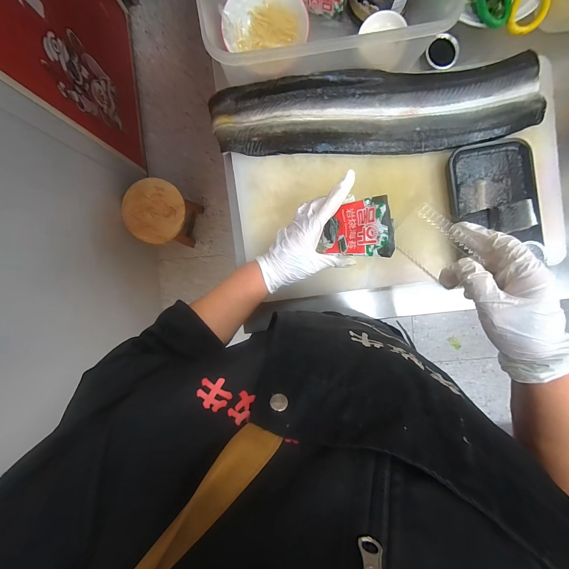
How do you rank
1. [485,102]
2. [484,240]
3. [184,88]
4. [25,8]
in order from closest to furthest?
[484,240]
[485,102]
[25,8]
[184,88]

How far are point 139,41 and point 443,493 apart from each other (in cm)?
172.0

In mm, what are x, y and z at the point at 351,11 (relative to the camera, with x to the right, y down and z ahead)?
(109, -444, 436)

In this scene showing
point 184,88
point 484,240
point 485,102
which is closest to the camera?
point 484,240

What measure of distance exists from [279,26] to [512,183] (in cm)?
45.0

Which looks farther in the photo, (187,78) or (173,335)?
(187,78)

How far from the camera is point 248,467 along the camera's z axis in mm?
156

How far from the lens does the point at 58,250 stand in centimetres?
96.5

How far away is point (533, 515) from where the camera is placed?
0.16m

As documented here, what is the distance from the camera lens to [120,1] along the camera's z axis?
1104 millimetres

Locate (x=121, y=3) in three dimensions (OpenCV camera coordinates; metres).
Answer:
(-0.681, -1.171, 1.118)

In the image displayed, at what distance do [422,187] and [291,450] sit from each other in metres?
0.45

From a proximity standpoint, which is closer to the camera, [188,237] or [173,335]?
[173,335]

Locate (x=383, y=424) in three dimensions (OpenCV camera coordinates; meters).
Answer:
(0.066, 0.094, 0.179)

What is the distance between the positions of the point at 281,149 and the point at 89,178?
0.88 meters

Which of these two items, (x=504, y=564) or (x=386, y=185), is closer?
(x=504, y=564)

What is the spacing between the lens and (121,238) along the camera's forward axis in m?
1.20

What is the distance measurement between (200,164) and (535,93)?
116.8 cm

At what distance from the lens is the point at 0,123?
656 millimetres

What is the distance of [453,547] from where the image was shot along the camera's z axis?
0.14 metres

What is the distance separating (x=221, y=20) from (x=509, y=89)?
46.7 centimetres

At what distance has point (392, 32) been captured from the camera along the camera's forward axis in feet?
1.18

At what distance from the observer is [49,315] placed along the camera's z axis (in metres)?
1.05
